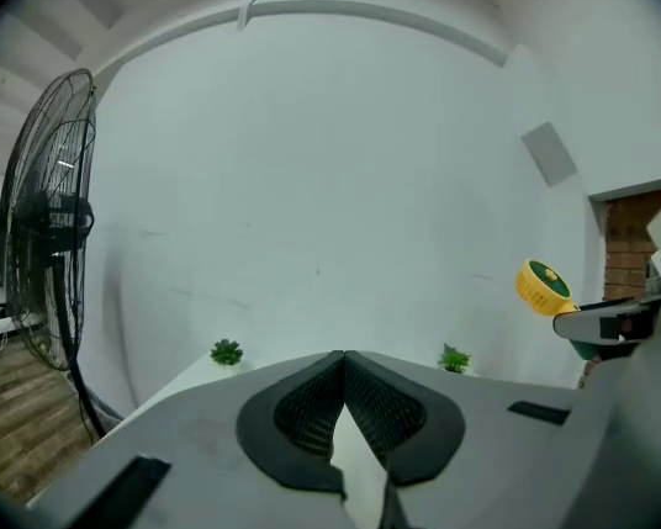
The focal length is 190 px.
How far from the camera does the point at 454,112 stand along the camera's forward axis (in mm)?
423

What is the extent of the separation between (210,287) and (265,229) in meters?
0.213

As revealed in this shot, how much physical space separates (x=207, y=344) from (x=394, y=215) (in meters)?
0.602

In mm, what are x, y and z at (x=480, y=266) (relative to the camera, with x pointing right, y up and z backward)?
(421, -8, -437)

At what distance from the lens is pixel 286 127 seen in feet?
1.407

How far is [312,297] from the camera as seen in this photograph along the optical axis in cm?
44.2

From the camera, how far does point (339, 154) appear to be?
0.431 metres

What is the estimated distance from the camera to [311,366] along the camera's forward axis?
9.1 centimetres

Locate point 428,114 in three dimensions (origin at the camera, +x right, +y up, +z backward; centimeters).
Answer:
(28.9, 45.3, -42.4)

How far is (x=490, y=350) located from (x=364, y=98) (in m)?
0.856

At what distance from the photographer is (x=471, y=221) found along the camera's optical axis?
0.434 meters

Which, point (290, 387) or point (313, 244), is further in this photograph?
point (313, 244)

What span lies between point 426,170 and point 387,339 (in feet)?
1.498

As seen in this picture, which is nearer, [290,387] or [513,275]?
[290,387]

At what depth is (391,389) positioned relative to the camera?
0.069 meters

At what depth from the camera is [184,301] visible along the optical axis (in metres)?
0.442
